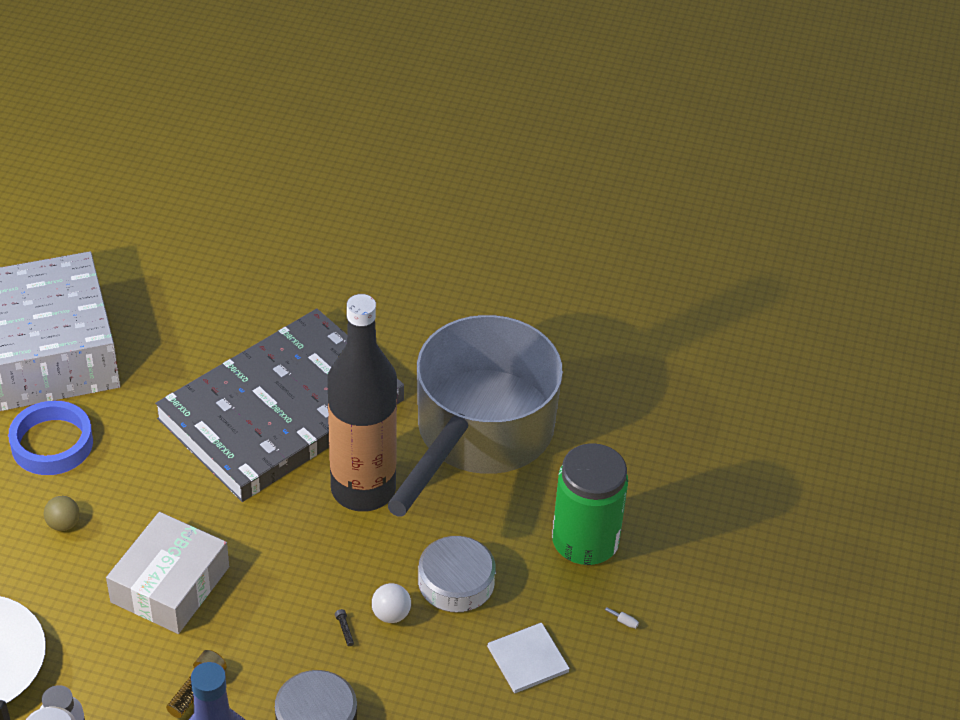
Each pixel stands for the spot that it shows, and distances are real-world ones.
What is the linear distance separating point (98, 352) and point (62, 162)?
433mm

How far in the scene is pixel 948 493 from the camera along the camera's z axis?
2.24 m

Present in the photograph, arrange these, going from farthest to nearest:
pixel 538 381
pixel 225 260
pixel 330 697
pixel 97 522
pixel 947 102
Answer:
pixel 947 102
pixel 225 260
pixel 538 381
pixel 97 522
pixel 330 697

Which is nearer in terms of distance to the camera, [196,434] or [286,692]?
[286,692]

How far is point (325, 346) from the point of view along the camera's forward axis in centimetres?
232.0

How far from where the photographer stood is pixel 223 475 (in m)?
2.20

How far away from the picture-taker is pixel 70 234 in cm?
247.8

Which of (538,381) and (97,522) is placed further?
(538,381)

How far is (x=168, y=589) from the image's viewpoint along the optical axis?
2.04 m

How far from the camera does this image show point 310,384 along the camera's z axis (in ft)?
7.47

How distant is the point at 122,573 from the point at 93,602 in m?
0.06

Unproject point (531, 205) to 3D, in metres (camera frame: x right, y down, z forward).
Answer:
(0.069, -0.207, 2.550)

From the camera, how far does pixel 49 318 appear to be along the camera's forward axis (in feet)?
7.43

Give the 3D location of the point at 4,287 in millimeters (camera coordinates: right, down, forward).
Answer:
(-575, -88, 2297)

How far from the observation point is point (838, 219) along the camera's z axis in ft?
8.38

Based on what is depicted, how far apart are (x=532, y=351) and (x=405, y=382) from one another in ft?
0.54

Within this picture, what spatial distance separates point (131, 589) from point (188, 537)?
0.09 meters
